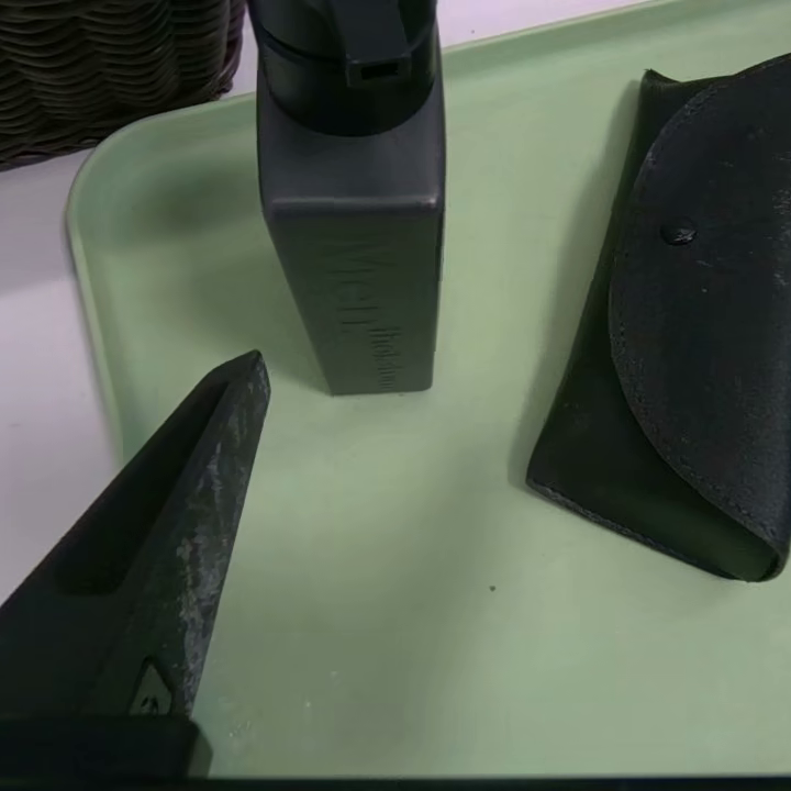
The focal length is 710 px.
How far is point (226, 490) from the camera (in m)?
0.10
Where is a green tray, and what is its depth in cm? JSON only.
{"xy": [452, 660], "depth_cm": 19.7}
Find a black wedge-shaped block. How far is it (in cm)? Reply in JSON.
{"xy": [705, 329], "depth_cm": 19.4}
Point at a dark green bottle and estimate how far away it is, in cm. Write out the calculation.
Location: (352, 220)
Endpoints: (260, 199), (445, 192)
Span in pixels = √((445 − 260)² + (199 − 192)²) = 185 px
True span ≈ 3.3 cm
Distance = focal length × true span ÷ span in pixels = 710 × 3.3 ÷ 185 = 12.7 cm
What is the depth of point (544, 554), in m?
0.21
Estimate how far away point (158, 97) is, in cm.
22.9
